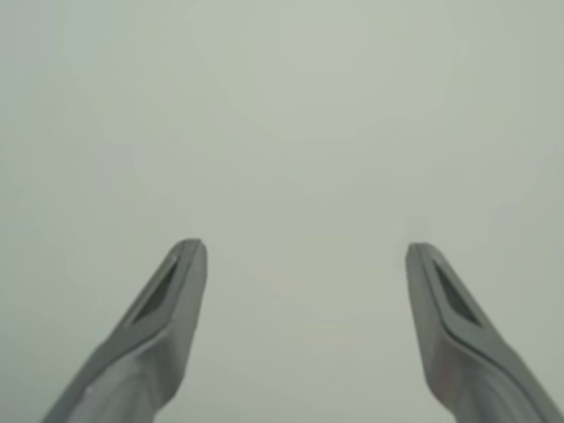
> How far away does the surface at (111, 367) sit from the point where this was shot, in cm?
About 7.7cm.
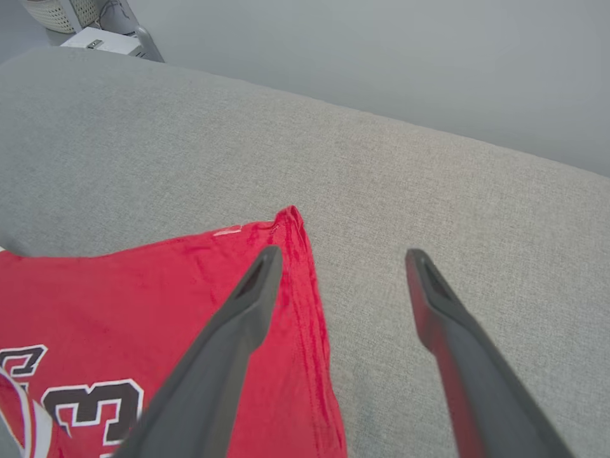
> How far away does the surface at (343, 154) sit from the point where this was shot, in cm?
About 36.9cm.
